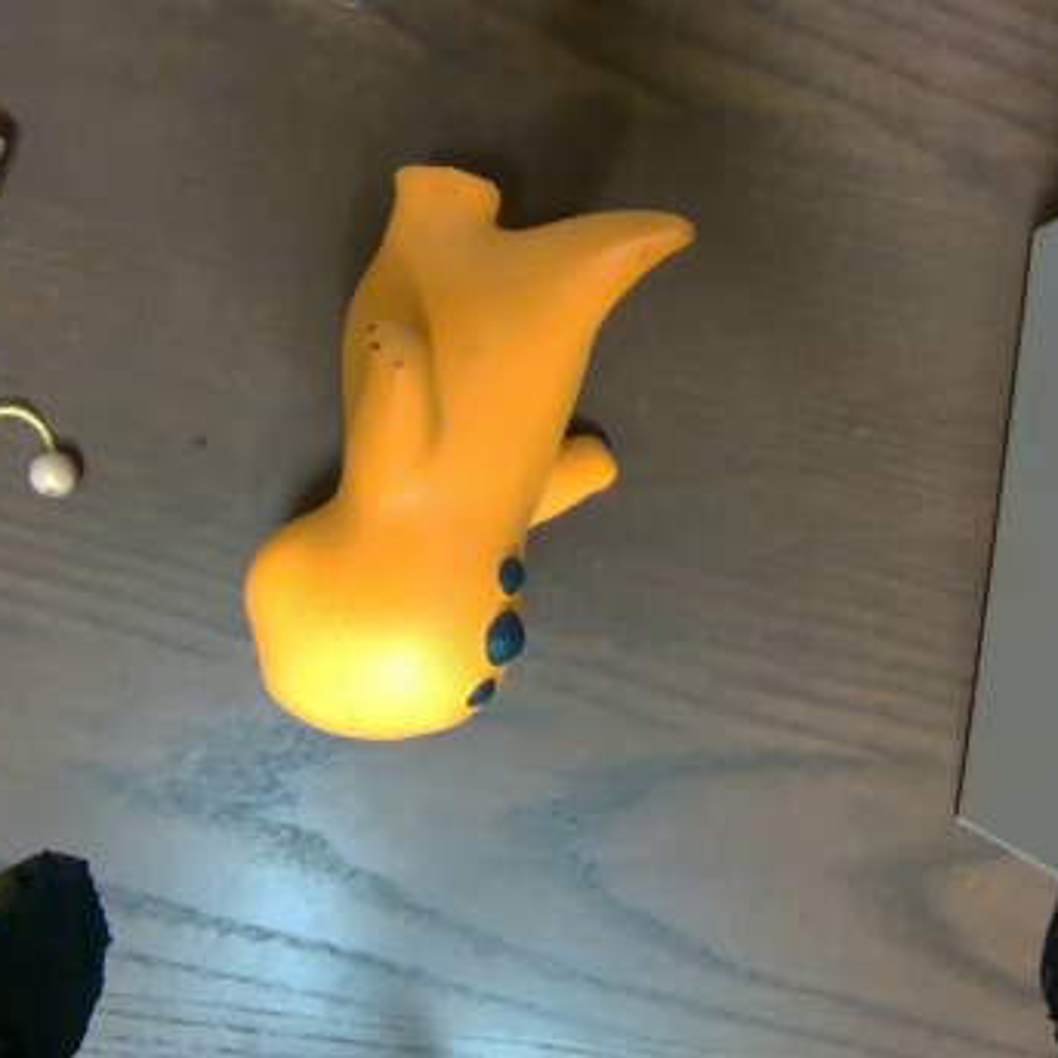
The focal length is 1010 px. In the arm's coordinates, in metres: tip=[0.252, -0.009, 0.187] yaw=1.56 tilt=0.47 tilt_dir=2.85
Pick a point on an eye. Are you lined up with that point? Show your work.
Eye: at (507, 630)
Spot straight below the gripper: (470, 697)
Error right in the image ≈ 0.009 m
Error up in the image ≈ 0.015 m
Image right, in the arm's axes = (cos(yaw), sin(yaw)) = (cos(1.56), sin(1.56)) = (0.011, 1.000)
Image up, in the arm's axes = (-sin(yaw), cos(yaw)) = (-1.000, 0.011)
Move = error right * image right + error up * image up = 0.009 * (0.011, 1.000) + 0.015 * (-1.000, 0.011) = (-0.015, 0.009) m
Target = tip + move = (0.252, -0.009) + (-0.015, 0.009) = (0.237, 0.000) m
Distance to move = sqrt((-0.015)^2 + 0.009^2) = 0.017 m
Lined up (within 0.02 m)? 0.017 < 0.02, so yes
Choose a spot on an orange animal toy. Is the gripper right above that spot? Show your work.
Orange animal toy: at (384, 590)
Spot straight below the gripper: (470, 697)
Error right in the image ≈ -0.019 m
Error up in the image ≈ 0.025 m
Image right, in the arm's axes = (cos(yaw), sin(yaw)) = (cos(1.56), sin(1.56)) = (0.011, 1.000)
Image up, in the arm's axes = (-sin(yaw), cos(yaw)) = (-1.000, 0.011)
Move = error right * image right + error up * image up = -0.019 * (0.011, 1.000) + 0.025 * (-1.000, 0.011) = (-0.025, -0.019) m
Target = tip + move = (0.252, -0.009) + (-0.025, -0.019) = (0.227, -0.028) m
Distance to move = sqrt((-0.025)^2 + (-0.019)^2) = 0.031 m
Lined up (within 0.02 m)? 0.031 >= 0.02, so no
